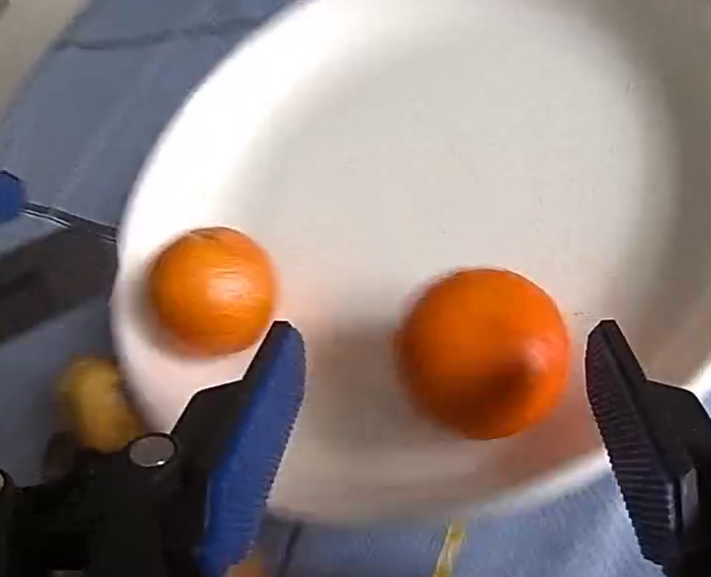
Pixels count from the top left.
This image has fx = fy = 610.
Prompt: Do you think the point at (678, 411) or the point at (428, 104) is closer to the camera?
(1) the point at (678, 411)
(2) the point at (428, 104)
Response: 1

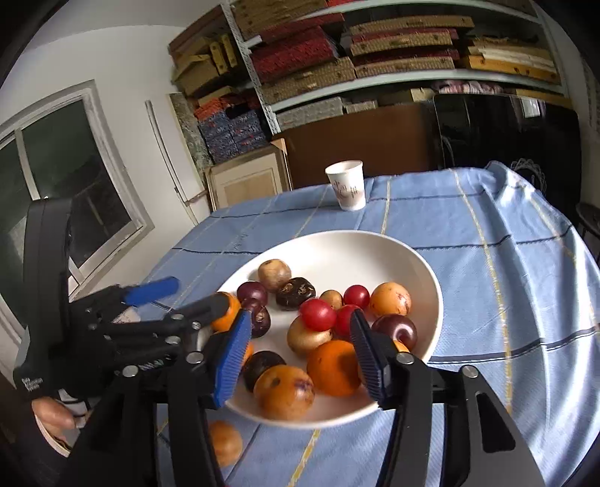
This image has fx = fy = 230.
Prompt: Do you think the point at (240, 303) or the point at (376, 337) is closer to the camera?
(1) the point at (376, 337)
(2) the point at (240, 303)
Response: 1

